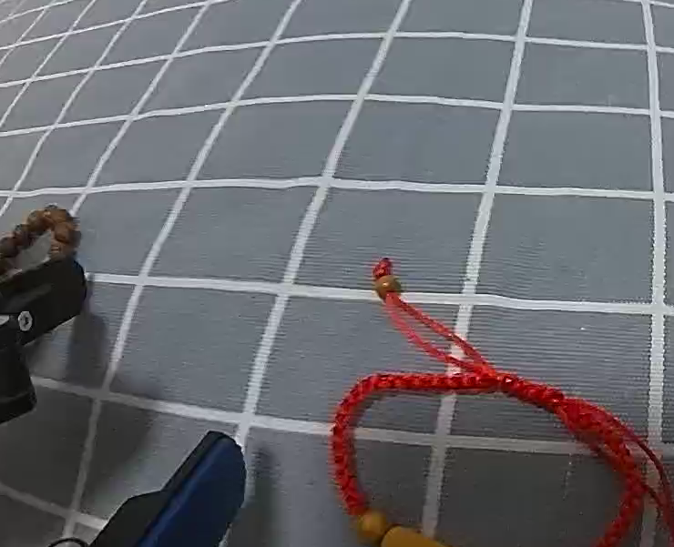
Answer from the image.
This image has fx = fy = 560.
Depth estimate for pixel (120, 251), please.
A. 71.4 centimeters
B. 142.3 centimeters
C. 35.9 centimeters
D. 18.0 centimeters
D. 18.0 centimeters
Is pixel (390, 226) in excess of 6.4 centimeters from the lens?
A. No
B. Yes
B. Yes
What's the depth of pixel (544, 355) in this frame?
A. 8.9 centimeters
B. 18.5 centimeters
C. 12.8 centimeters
C. 12.8 centimeters
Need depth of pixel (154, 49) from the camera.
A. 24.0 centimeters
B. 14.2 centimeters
A. 24.0 centimeters
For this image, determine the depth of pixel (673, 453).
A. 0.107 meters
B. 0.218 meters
A. 0.107 meters
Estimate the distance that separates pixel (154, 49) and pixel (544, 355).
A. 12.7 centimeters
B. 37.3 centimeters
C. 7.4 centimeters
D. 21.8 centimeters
D. 21.8 centimeters
